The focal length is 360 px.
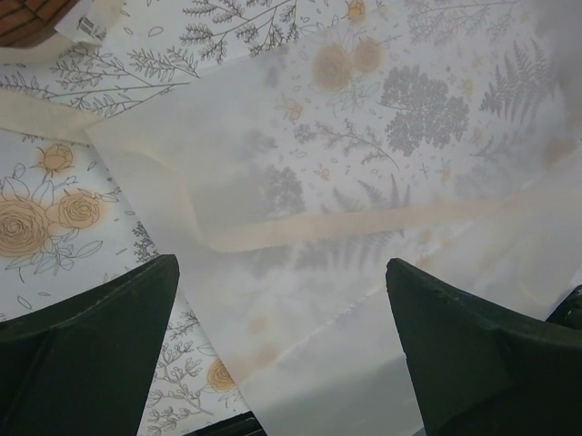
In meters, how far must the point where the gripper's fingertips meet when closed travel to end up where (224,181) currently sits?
0.167

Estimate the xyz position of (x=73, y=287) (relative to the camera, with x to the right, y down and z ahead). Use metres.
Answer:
(-0.161, 0.051, 0.271)

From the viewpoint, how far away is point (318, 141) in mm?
330

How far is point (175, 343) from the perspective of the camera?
0.318 meters

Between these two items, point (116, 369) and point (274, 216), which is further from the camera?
point (274, 216)

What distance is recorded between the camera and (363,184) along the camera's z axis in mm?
363

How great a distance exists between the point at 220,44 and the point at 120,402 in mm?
257

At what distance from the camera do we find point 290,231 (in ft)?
1.115

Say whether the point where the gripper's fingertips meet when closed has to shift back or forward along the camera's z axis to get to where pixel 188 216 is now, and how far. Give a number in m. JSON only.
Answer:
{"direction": "forward", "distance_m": 0.145}

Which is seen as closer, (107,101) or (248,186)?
(107,101)

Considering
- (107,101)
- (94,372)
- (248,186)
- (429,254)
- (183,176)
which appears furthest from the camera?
(429,254)

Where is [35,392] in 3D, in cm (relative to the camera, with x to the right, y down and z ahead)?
(-4.6, 3.2, 6.6)

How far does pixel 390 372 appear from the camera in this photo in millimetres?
449

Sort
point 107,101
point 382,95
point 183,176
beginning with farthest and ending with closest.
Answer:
point 382,95 → point 183,176 → point 107,101

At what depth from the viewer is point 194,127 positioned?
280mm

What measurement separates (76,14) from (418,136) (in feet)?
1.072

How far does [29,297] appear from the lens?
0.259 meters

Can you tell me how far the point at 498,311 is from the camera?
88 millimetres

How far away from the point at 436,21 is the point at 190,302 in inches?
14.29

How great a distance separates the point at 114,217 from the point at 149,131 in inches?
2.80

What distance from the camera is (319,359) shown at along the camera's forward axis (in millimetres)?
394

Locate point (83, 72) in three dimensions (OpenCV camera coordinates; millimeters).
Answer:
(-137, -102, 241)

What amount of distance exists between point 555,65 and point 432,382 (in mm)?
518

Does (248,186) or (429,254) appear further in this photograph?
(429,254)

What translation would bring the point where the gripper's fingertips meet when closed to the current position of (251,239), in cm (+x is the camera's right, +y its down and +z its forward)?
(-2.8, -0.2, 17.4)

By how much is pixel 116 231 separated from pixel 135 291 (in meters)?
0.185

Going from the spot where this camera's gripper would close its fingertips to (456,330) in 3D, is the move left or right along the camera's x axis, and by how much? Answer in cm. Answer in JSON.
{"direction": "right", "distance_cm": 4.5}
